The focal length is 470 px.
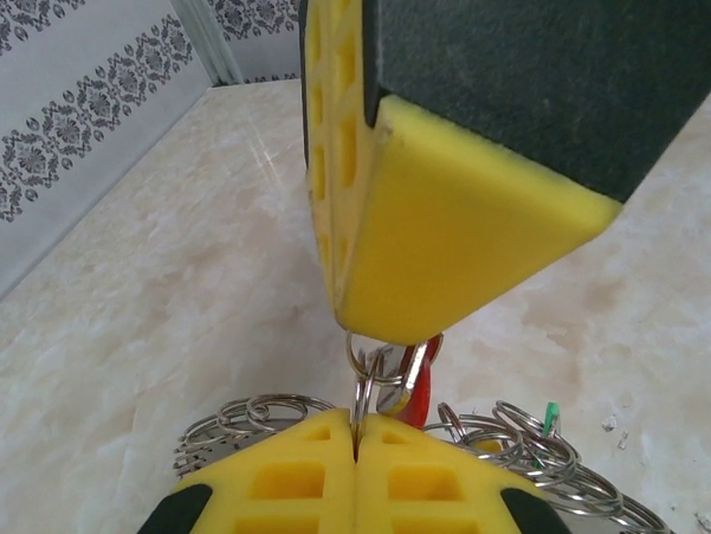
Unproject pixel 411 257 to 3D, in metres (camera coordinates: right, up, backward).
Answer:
(0.008, 0.001, -0.063)

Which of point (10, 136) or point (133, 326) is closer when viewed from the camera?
point (133, 326)

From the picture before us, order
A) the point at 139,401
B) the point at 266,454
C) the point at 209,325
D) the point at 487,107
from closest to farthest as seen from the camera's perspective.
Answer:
the point at 487,107
the point at 266,454
the point at 139,401
the point at 209,325

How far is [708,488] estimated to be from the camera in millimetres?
212

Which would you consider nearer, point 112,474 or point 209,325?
point 112,474

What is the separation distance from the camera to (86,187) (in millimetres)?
594

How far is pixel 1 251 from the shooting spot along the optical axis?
51.1 cm

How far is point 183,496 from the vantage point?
0.199 ft

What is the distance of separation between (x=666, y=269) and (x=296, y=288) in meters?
0.258

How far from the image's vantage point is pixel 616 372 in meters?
0.259

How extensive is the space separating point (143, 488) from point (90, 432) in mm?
73

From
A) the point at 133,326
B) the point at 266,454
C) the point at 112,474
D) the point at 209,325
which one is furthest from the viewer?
the point at 133,326

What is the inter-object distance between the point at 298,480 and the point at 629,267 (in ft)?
0.983

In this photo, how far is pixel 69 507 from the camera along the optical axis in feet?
0.969

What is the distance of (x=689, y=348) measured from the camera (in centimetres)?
25.7

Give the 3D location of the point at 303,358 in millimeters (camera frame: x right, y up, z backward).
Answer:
(-36, -64, -325)

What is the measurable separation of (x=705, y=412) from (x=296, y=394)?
0.750ft

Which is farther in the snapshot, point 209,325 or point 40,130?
point 40,130

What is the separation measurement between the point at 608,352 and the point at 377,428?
23.5 cm

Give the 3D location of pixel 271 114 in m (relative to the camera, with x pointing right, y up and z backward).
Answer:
(-0.109, 0.198, -0.603)

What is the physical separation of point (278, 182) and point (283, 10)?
0.343m

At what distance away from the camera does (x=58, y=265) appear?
49.5 cm

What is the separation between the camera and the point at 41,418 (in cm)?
35.3
